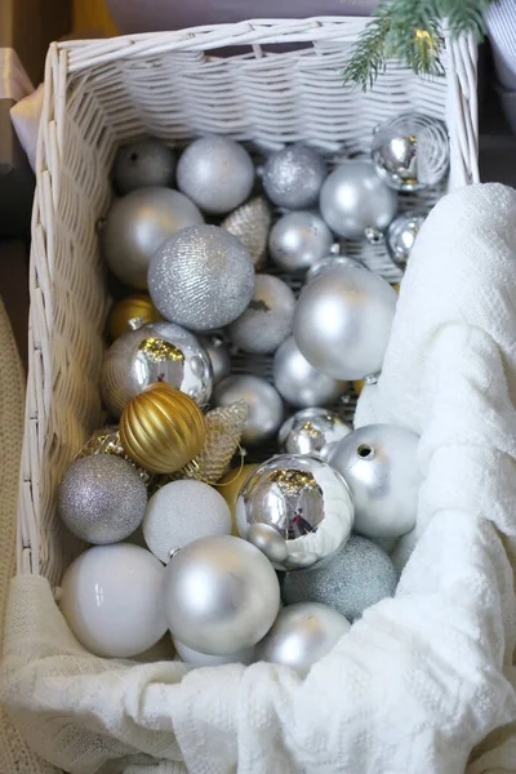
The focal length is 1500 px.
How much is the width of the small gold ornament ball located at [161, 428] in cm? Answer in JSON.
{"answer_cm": 6.1}
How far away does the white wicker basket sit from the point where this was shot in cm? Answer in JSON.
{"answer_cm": 117.8}
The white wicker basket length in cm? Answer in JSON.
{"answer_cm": 47.4}
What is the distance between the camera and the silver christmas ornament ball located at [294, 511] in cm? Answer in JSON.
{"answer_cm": 98.7}
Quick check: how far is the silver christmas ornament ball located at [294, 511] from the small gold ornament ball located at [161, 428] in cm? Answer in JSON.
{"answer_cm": 11.1}
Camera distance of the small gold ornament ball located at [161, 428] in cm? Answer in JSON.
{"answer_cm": 102.5}
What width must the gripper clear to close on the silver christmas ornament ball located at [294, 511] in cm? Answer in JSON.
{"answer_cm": 7.7}
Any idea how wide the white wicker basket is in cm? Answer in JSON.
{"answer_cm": 30.0}
